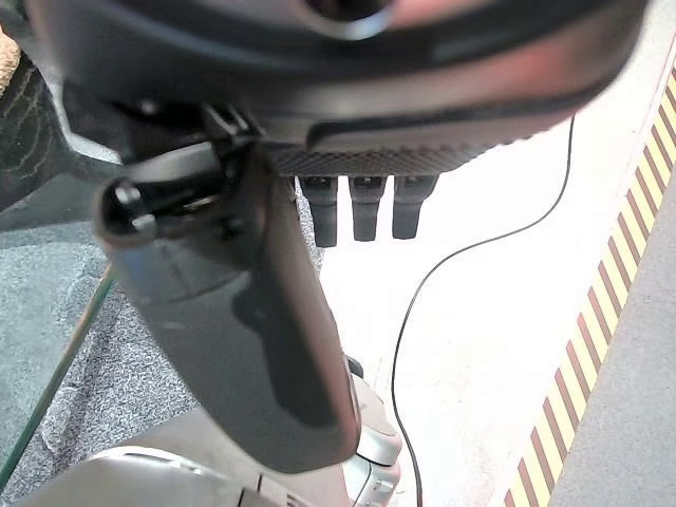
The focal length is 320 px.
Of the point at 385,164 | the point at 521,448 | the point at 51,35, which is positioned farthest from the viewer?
the point at 521,448

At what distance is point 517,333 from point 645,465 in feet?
1.113

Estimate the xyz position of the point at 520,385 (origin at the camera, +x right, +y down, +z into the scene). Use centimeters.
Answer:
(36.2, 24.3, 62.7)

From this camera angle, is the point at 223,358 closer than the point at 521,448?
Yes

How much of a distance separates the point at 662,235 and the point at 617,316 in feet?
0.772

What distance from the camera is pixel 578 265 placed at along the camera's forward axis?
687mm

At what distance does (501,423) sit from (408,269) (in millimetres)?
342

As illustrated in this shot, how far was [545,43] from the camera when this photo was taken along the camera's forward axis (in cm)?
4.3

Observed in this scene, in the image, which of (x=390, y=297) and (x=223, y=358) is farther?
(x=390, y=297)

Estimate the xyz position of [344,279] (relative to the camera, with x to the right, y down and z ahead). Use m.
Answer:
(0.015, 0.035, 0.656)

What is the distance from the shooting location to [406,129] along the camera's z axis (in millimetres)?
54

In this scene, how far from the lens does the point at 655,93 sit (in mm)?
793

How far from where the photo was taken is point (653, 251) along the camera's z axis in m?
0.701

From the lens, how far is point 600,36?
0.043 m

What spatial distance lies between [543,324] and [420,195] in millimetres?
676

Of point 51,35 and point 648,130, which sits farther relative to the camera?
point 648,130

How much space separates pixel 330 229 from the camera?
0.150 meters

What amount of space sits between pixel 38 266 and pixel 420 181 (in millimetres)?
935

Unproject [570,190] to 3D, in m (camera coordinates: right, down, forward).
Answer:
(0.532, -0.164, 0.723)

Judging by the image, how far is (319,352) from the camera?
0.071m

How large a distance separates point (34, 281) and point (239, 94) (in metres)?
0.944

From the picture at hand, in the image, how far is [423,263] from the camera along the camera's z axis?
670 millimetres

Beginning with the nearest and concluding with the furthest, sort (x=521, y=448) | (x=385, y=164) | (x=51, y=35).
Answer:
1. (x=51, y=35)
2. (x=385, y=164)
3. (x=521, y=448)
